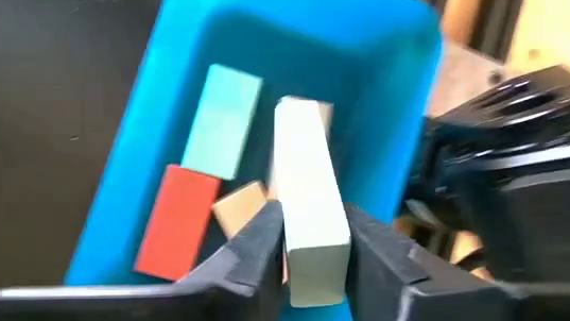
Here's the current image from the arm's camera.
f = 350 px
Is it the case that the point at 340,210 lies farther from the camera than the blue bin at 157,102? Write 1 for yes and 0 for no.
0
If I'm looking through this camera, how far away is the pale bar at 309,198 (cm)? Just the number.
9.3
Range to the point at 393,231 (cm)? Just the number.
8.2
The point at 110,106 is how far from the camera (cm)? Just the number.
20.0
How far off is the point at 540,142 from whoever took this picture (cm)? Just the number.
9.2
